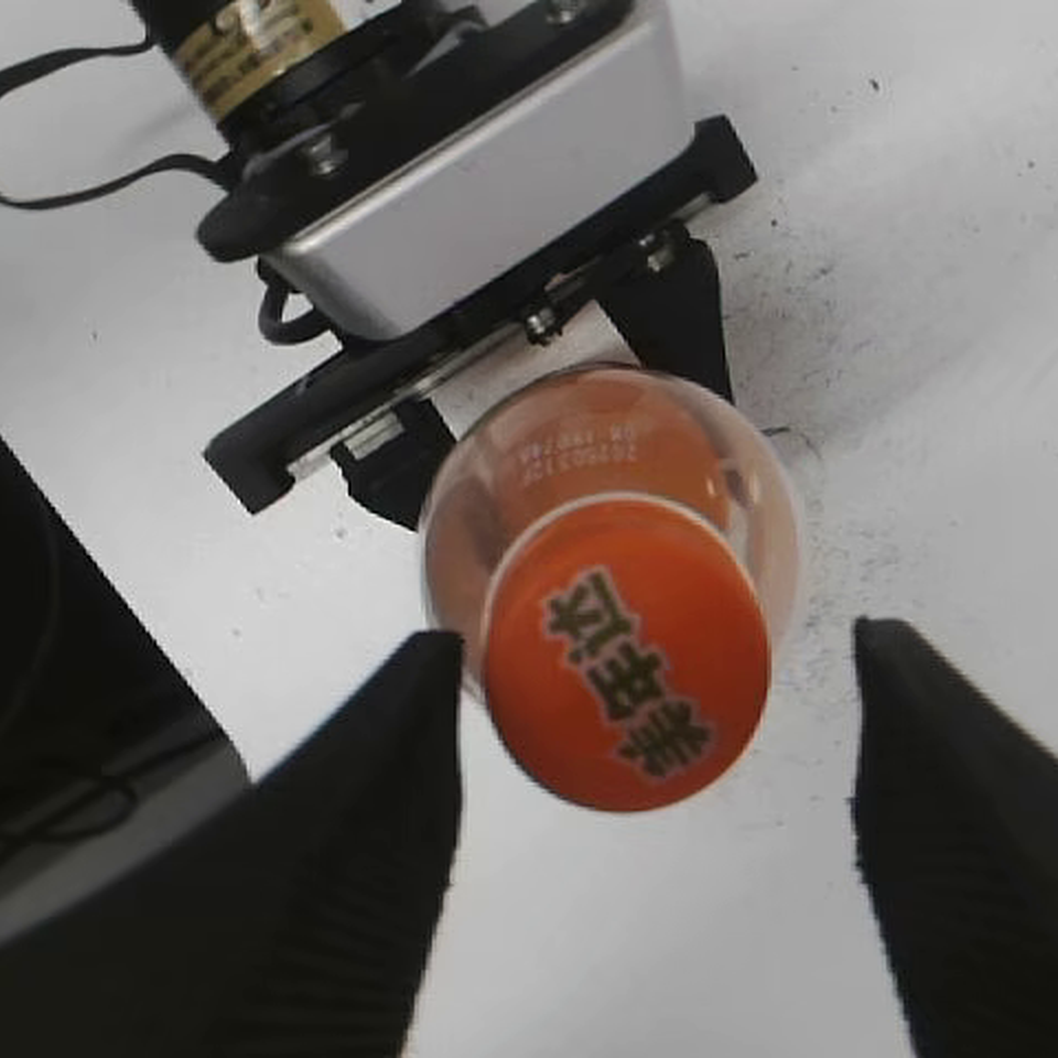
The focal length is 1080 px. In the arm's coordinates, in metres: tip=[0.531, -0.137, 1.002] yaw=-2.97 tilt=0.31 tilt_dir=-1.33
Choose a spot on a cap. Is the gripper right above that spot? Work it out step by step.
Cap: at (624, 668)
Spot straight below the gripper: (661, 715)
Offset right in the picture ≈ -0.004 m
Offset up in the picture ≈ 0.010 m
Picture right, in the arm's axes = (cos(yaw), sin(yaw)) = (cos(-2.97), sin(-2.97)) = (-0.985, -0.171)
Picture up, in the arm's axes = (-sin(yaw), cos(yaw)) = (0.171, -0.985)
Move = offset right × picture right + offset up × picture up = -0.004 × (-0.985, -0.171) + 0.010 × (0.171, -0.985) = (0.006, -0.009) m
Target = tip + move = (0.531, -0.137) + (0.006, -0.009) = (0.537, -0.146) m
Length of the move = √(0.006² + (-0.009)²) = 0.011 m
Lined up (within 0.02 m)? 0.011 < 0.02, so yes
